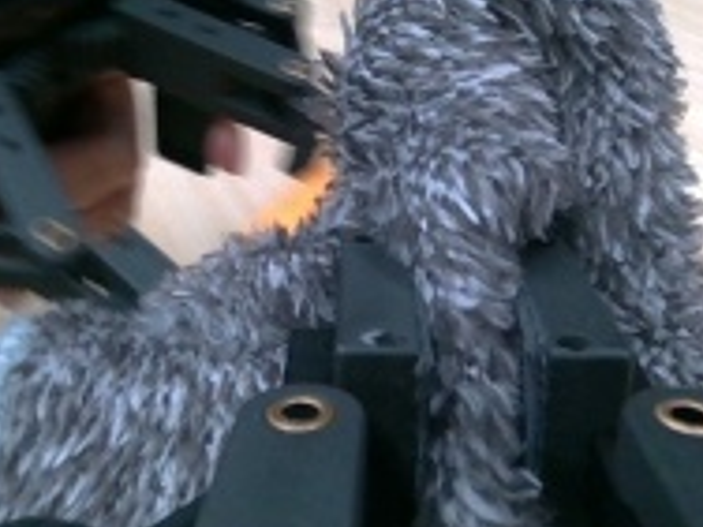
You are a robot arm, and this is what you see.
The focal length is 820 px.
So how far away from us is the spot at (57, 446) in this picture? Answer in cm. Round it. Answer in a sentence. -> From the viewpoint of this photo, the spot at (57, 446) is 9cm away.
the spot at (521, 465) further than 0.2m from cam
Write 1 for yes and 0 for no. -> 0
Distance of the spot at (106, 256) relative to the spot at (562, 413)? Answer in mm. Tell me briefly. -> Straight-line distance, the spot at (562, 413) to the spot at (106, 256): 94mm.
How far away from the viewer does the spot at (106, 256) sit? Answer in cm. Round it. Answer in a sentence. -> From the lens, the spot at (106, 256) is about 14cm away.
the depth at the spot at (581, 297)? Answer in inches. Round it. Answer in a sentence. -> The spot at (581, 297) lies at roughly 3in from the camera.
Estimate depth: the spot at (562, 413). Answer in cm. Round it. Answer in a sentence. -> The spot at (562, 413) lies at roughly 8cm from the camera.
